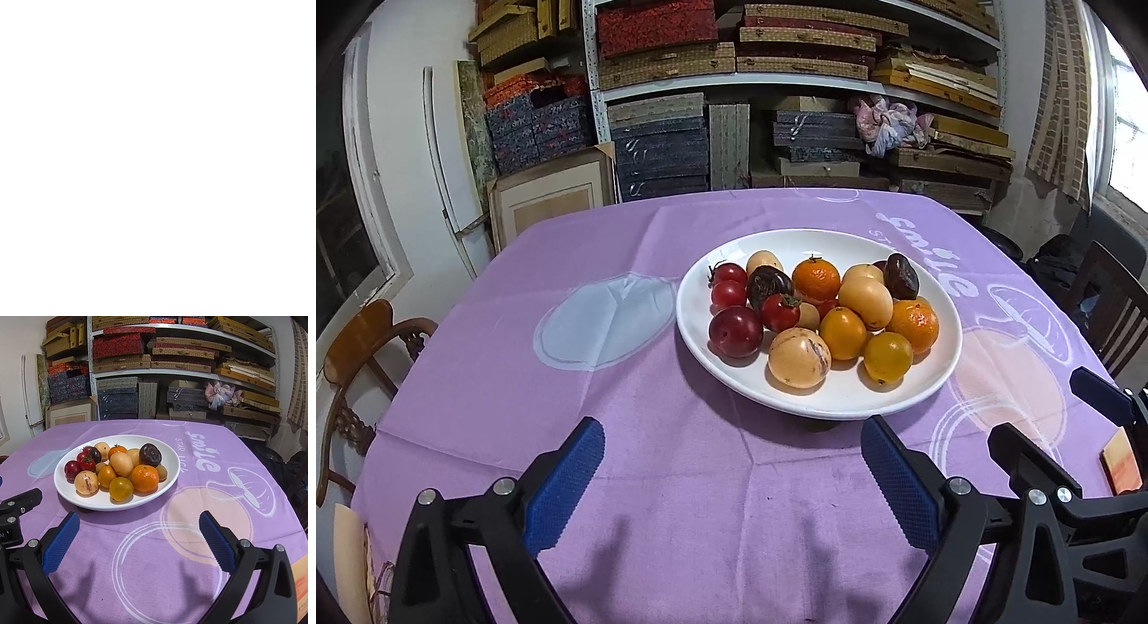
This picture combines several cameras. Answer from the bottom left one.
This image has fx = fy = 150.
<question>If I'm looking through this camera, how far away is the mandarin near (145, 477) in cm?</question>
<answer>23.1 cm</answer>
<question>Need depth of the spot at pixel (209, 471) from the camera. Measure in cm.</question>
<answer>32.7 cm</answer>
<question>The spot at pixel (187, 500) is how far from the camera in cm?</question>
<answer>25.0 cm</answer>
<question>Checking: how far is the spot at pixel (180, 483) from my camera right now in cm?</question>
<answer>28.9 cm</answer>
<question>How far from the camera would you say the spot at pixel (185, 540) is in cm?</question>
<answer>18.6 cm</answer>
